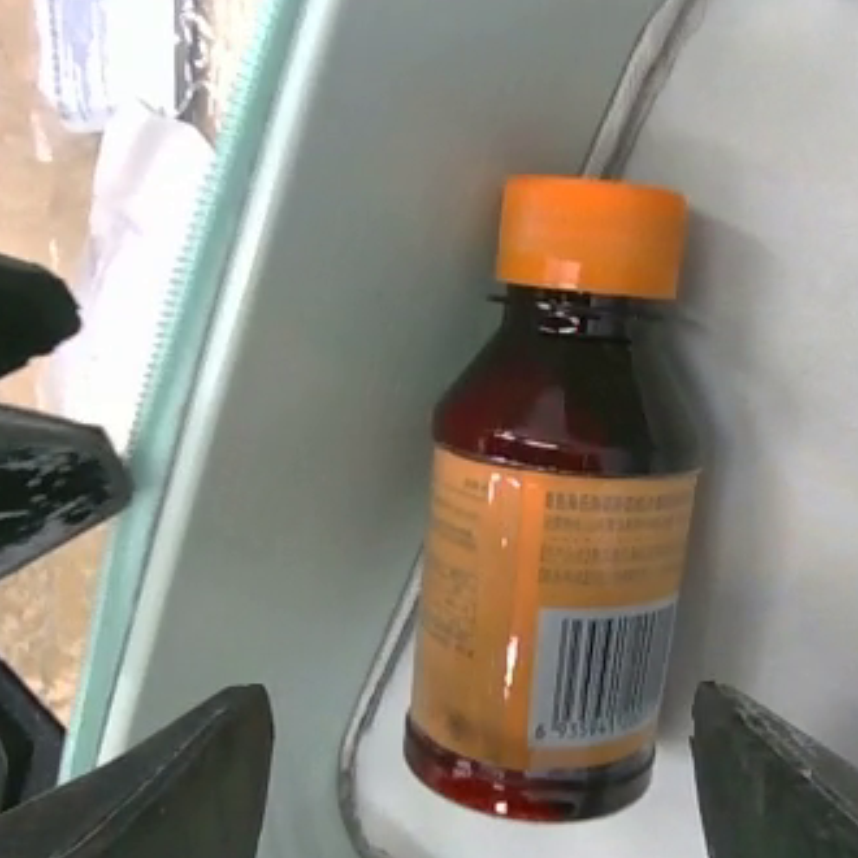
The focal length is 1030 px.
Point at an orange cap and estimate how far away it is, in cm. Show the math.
Pixel: (607, 237)
Opposite edges: (499, 225), (683, 245)
Span in pixels = sqrt((683 - 499)^2 + (245 - 225)^2) = 185 px
Real span ≈ 2.7 cm
Distance from the camera = focal length * real span / span in pixels = 1030 * 2.7 / 185 = 15.0 cm
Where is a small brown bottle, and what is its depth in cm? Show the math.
Pixel: (565, 438)
Opposite edges: (533, 820), (588, 180)
Span in pixels = sqrt((588 - 533)^2 + (820 - 180)^2) = 642 px
Real span ≈ 9.7 cm
Distance from the camera = focal length * real span / span in pixels = 1030 * 9.7 / 642 = 15.6 cm
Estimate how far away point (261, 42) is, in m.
0.12
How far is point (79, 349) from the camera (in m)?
0.27
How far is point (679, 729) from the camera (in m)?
0.19
